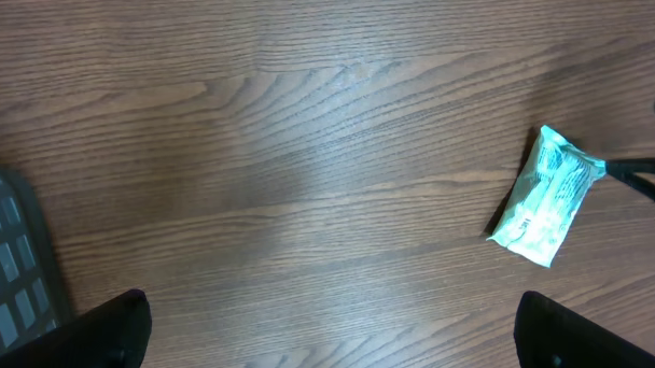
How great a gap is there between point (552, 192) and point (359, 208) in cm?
20.2

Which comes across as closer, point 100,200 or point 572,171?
point 100,200

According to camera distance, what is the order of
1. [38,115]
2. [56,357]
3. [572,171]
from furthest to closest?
[572,171]
[38,115]
[56,357]

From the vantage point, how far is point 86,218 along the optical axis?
1.056 feet

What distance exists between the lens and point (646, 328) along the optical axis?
43.8 centimetres

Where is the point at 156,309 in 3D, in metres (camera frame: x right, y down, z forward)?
(-0.169, 0.125, 0.344)

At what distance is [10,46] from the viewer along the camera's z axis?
29.3 cm

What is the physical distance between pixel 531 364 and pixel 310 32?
0.313m

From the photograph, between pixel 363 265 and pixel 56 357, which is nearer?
pixel 56 357

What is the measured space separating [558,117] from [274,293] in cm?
35.8

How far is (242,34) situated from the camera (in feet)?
1.045

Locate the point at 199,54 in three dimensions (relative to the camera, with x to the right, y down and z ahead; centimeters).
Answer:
(-11.5, -11.7, 31.5)

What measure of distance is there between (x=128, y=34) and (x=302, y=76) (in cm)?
15.5

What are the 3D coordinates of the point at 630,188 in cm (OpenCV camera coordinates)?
(35.5, 0.6, 40.4)

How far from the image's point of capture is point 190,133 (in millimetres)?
324

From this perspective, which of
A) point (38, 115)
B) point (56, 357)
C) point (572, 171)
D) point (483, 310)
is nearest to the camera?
point (56, 357)

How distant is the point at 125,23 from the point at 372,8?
0.222m

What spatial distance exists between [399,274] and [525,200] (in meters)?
0.153

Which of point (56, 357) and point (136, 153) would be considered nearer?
point (56, 357)

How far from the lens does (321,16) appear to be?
1.070 feet

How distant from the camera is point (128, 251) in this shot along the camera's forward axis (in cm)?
33.2

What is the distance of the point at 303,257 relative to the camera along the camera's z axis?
358 mm

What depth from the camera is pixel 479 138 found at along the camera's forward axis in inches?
14.45
